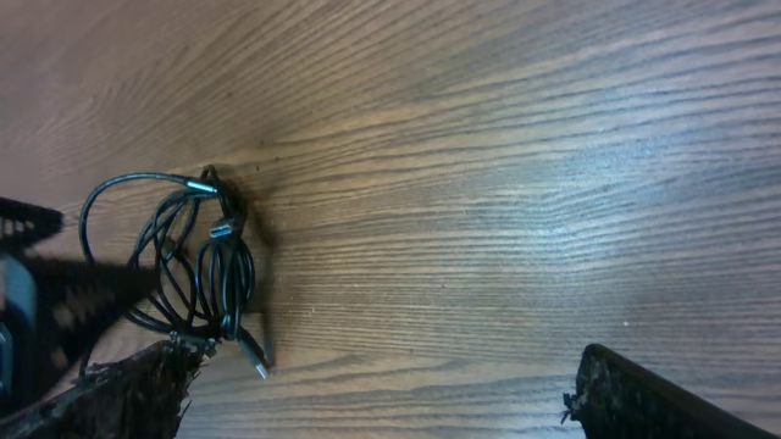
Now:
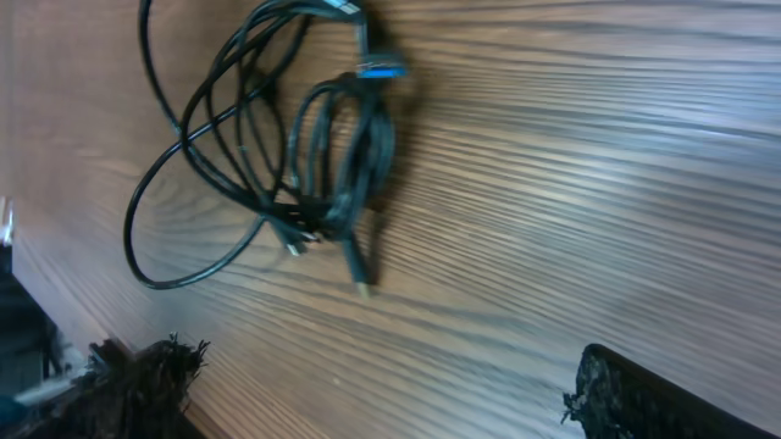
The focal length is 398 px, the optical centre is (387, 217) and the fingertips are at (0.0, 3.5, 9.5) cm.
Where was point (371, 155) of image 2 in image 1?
[242, 278]
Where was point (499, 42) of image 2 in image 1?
[303, 192]
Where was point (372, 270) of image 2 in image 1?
[268, 355]
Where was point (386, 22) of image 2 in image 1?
[242, 193]
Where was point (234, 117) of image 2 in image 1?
[157, 276]
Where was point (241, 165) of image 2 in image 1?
[165, 308]
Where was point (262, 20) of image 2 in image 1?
[167, 207]
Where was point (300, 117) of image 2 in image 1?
[200, 264]
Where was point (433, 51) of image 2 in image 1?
[273, 205]
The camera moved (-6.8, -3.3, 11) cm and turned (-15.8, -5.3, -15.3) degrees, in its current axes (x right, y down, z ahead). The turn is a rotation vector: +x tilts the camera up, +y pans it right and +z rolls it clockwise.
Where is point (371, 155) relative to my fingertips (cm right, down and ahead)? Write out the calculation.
Match in image 1: (242, 278)
Lens distortion: small
With the camera's turn undone = (242, 278) rotated by (15.8, 5.3, 15.3) degrees = (285, 134)
Parallax in x = 285 - 371 = -86 px
Pixels from centre = 285 - 387 = -102 px
Depth = (focal length × move right - pixels from centre × move ahead) / parallax = (398 × (-6.8) - (-102) × 11) / (-86) = (-2706.4 - (-1122)) / (-86) = -1584.4 / (-86) = 18.4 cm
Right of the camera = (x - centre x) × depth / focal length = (371 - 387) × 18.4 / 398 = -0.7 cm
Down from the camera = (y - centre y) × depth / focal length = (155 - 217) × 18.4 / 398 = -2.9 cm
From the fingertips = (right, down, depth) - fingertips = (-0.7, -2.9, 18.4) - (0.0, 3.5, 9.5) = (-0.7, -6.4, 8.9) cm
If I closed now, would that point be between the fingertips? no
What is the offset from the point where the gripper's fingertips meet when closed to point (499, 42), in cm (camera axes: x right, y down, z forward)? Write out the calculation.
Match in image 1: (303, 192)
Lens distortion: small
With the camera's turn undone = (303, 192) rotated by (15.8, 5.3, 15.3) degrees = (362, 61)
Parallax in x = 362 - 499 = -137 px
Pixels from centre = 362 - 387 = -25 px
Depth = (focal length × move right - pixels from centre × move ahead) / parallax = (398 × (-6.8) - (-25) × 11) / (-137) = (-2706.4 - (-275)) / (-137) = -2431.4 / (-137) = 17.7 cm
Right of the camera = (x - centre x) × depth / focal length = (499 - 387) × 17.7 / 398 = 5.0 cm
Down from the camera = (y - centre y) × depth / focal length = (42 - 217) × 17.7 / 398 = -7.8 cm
From the fingertips = (right, down, depth) - fingertips = (5.0, -7.8, 17.7) - (0.0, 3.5, 9.5) = (5.0, -11.3, 8.2) cm
If I closed now, would that point be between the fingertips? no
